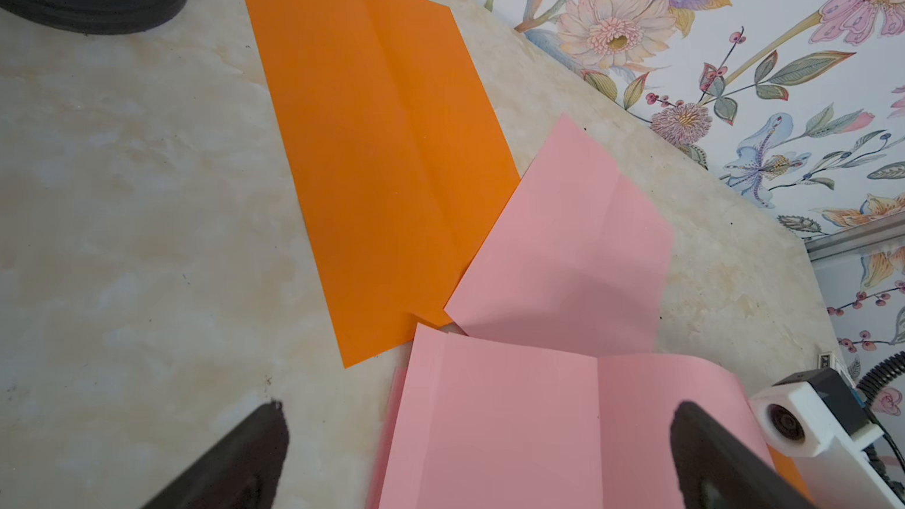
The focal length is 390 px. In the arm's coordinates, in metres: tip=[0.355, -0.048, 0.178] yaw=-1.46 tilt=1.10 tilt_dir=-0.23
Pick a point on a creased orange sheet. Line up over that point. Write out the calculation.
Creased orange sheet: pixel (397, 148)
Where the gripper would land: (317, 441)
Error right in the picture ≈ 0.024 m
Error up in the picture ≈ 0.197 m
Picture right, in the arm's axes = (cos(yaw), sin(yaw)) = (cos(-1.46), sin(-1.46)) = (0.111, -0.994)
Picture up, in the arm's axes = (-sin(yaw), cos(yaw)) = (0.994, 0.111)
Move = error right * picture right + error up * picture up = 0.024 * (0.111, -0.994) + 0.197 * (0.994, 0.111) = (0.198, -0.002) m
New position = tip + move = (0.355, -0.048) + (0.198, -0.002) = (0.553, -0.050) m
Distance to move = sqrt(0.198^2 + (-0.002)^2) = 0.198 m
Lined up to begin with (within 0.02 m)? 0.198 >= 0.02, so no
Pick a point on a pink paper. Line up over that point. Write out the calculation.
Pink paper: pixel (561, 284)
Where the gripper would land: (317, 441)
Error right in the picture ≈ 0.192 m
Error up in the picture ≈ 0.119 m
Picture right, in the arm's axes = (cos(yaw), sin(yaw)) = (cos(-1.46), sin(-1.46)) = (0.111, -0.994)
Picture up, in the arm's axes = (-sin(yaw), cos(yaw)) = (0.994, 0.111)
Move = error right * picture right + error up * picture up = 0.192 * (0.111, -0.994) + 0.119 * (0.994, 0.111) = (0.140, -0.178) m
New position = tip + move = (0.355, -0.048) + (0.140, -0.178) = (0.495, -0.226) m
Distance to move = sqrt(0.140^2 + (-0.178)^2) = 0.226 m
Lined up to begin with (within 0.02 m)? 0.226 >= 0.02, so no
